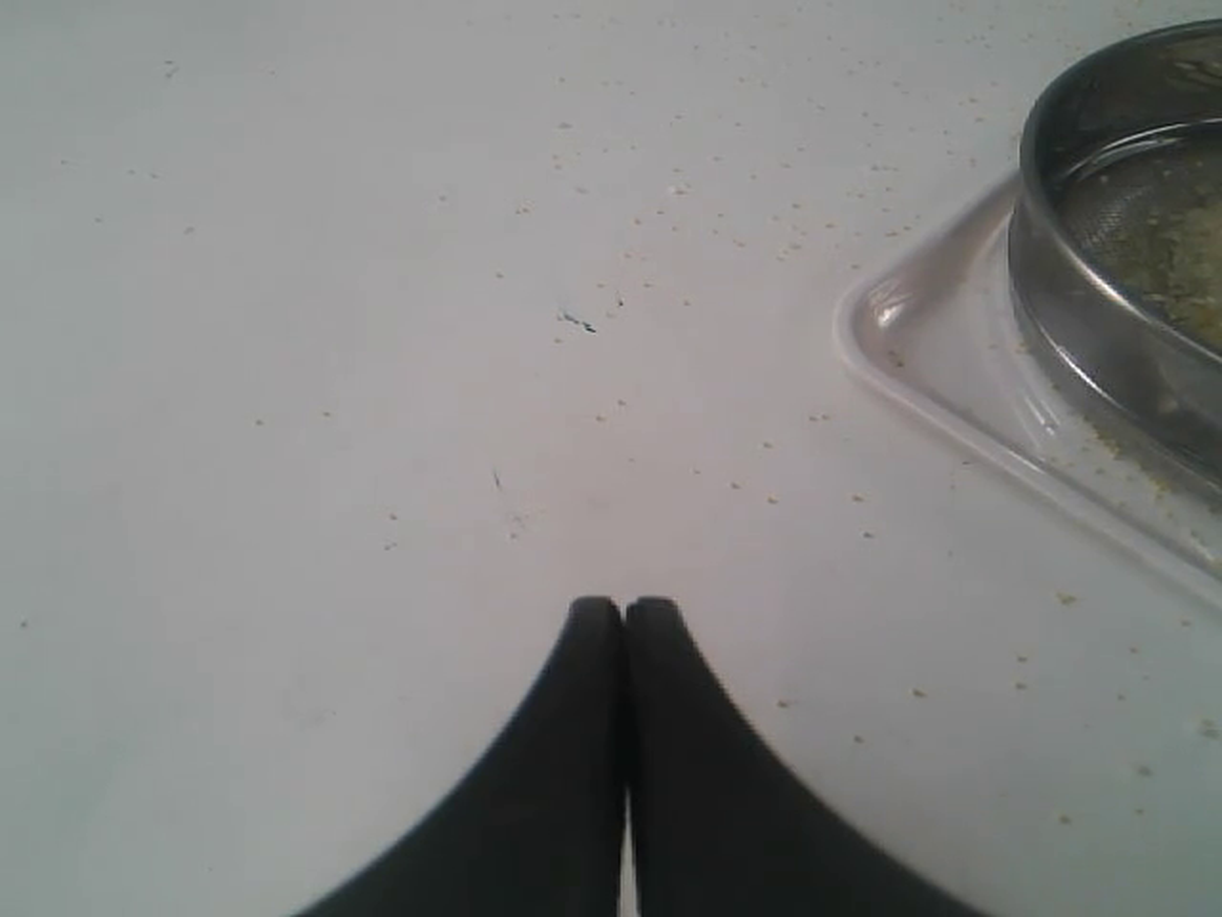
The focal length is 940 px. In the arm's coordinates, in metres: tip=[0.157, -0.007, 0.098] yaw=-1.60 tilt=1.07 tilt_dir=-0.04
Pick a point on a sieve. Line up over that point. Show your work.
Sieve: pixel (1117, 214)
Where the gripper would land: (607, 894)
Error right in the picture ~ 0.178 m
Error up in the picture ~ 0.213 m
Picture right, in the arm's axes = (cos(yaw), sin(yaw)) = (cos(-1.60), sin(-1.60)) = (-0.029, -1.000)
Picture up, in the arm's axes = (-sin(yaw), cos(yaw)) = (1.000, -0.029)
Move = error right * picture right + error up * picture up = 0.178 * (-0.029, -1.000) + 0.213 * (1.000, -0.029) = (0.208, -0.184) m
Goal = tip + move = (0.157, -0.007) + (0.208, -0.184) = (0.365, -0.191) m
Length of the move = sqrt(0.208**2 + (-0.184)**2) = 0.278 m
Lined up before the move (within 0.02 m)? 0.278 >= 0.02, so no
